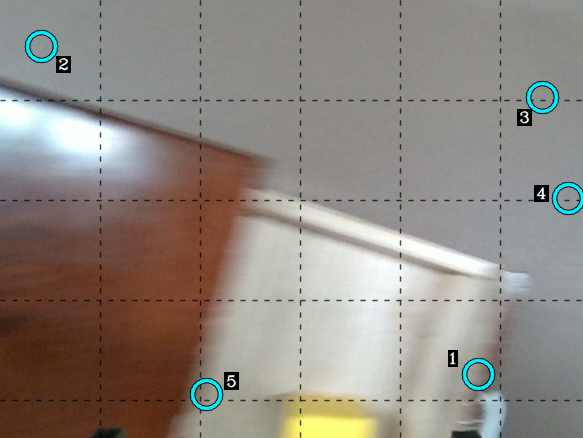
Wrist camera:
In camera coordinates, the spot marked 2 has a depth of 20.1 in.
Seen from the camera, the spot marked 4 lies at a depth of 20.0 in.
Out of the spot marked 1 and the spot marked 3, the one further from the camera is the spot marked 3.
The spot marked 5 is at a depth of 14.8 in.
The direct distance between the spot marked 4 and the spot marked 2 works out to 19.7 in.
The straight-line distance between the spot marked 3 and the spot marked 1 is 12.2 in.
